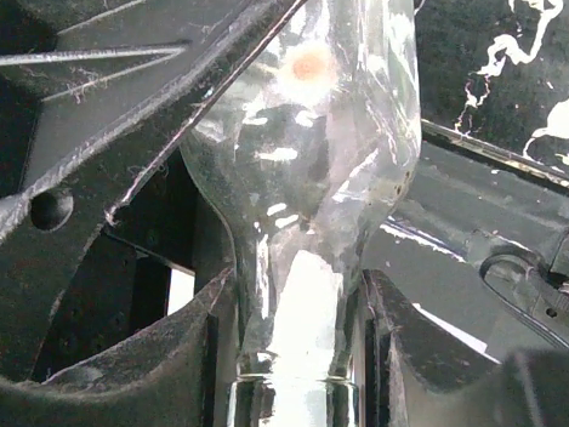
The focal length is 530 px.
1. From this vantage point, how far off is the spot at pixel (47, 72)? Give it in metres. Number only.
0.128
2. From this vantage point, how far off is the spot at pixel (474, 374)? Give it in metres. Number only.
0.070
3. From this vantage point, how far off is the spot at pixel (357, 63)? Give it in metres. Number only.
0.127
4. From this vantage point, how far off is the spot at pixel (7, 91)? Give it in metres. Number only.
0.129
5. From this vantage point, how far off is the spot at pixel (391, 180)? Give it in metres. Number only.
0.129
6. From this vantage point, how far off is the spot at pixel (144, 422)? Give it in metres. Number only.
0.065
